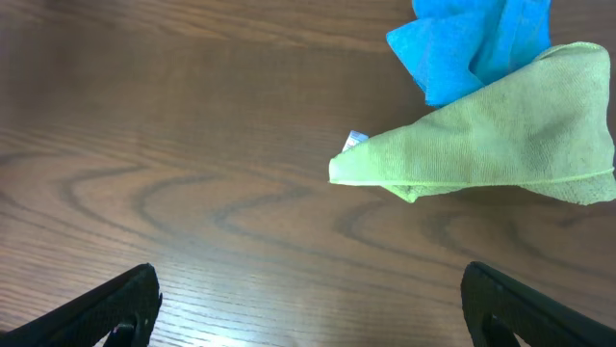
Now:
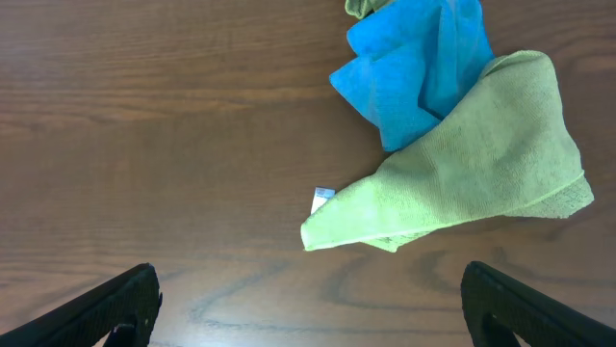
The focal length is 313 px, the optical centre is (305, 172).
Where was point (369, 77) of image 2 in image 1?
[427, 35]
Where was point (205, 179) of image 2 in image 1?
[251, 102]
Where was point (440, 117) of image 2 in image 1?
[486, 82]
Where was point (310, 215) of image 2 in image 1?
[341, 152]
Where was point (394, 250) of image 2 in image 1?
[412, 200]
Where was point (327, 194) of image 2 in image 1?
[361, 137]
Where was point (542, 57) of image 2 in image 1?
[600, 50]
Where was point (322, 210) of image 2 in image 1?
[354, 149]
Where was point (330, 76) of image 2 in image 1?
[388, 34]
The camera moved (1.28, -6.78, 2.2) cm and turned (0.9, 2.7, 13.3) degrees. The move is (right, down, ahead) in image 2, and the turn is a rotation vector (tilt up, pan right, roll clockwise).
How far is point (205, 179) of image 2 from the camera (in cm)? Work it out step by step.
Match in image 1: (251, 102)
Lens distortion: small
Without the rotation = (251, 102) rotated by (-0.9, -2.7, -13.3) degrees = (222, 122)
Disparity in y = 122 − 179 = -57 px
Pixels from centre = 122 − 172 = -50 px
Depth = (focal length × move down − pixels from centre × move ahead) / disparity = (313 × (-6.78) − (-50) × 2.2) / (-57) = (-2122.14 − (-110)) / (-57) = -2012.14 / (-57) = 35.3 cm
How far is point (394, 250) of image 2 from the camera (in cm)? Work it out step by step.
Match in image 1: (412, 200)
Lens distortion: small
Without the rotation = (412, 200) rotated by (-0.9, -2.7, -13.3) degrees = (400, 181)
Disparity in y = 181 − 250 = -69 px
Pixels from centre = 181 − 172 = 9 px
Depth = (focal length × move down − pixels from centre × move ahead) / disparity = (313 × (-6.78) − 9 × 2.2) / (-69) = (-2122.14 − 19.8) / (-69) = -2141.94 / (-69) = 31.0 cm
